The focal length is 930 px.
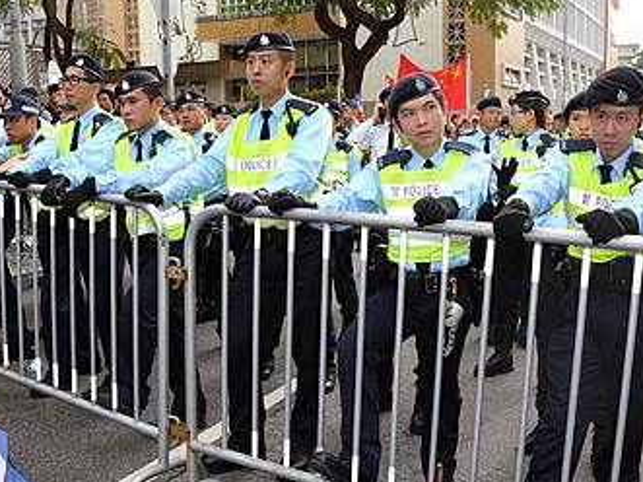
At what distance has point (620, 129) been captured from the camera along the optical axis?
148 inches

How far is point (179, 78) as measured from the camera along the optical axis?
144ft

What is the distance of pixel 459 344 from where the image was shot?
3.92m

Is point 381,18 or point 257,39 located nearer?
point 257,39

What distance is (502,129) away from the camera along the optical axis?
11980 mm

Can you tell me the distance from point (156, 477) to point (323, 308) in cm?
116

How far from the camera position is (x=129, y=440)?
4925 millimetres

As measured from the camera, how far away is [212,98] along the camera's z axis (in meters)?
44.5

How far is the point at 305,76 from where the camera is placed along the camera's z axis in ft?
142

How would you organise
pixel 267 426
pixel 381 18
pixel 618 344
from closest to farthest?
pixel 618 344, pixel 267 426, pixel 381 18

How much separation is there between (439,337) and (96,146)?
2942mm

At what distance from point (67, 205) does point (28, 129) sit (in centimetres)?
226

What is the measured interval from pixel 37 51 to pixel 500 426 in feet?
66.3

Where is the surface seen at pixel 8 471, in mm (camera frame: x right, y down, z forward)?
(-1232, 906, 3617)

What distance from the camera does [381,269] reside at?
13.1ft

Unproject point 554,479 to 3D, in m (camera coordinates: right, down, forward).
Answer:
(0.88, 0.90, 3.48)

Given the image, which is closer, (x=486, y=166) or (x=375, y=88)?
(x=486, y=166)

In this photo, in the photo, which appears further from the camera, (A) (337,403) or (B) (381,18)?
(B) (381,18)

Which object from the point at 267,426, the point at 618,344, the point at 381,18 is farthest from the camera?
the point at 381,18

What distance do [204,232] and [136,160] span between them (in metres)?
0.63

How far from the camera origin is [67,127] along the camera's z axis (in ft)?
19.7

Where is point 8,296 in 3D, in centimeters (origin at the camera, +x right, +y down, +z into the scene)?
(-188, 33, 556)

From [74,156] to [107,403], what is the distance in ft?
5.16
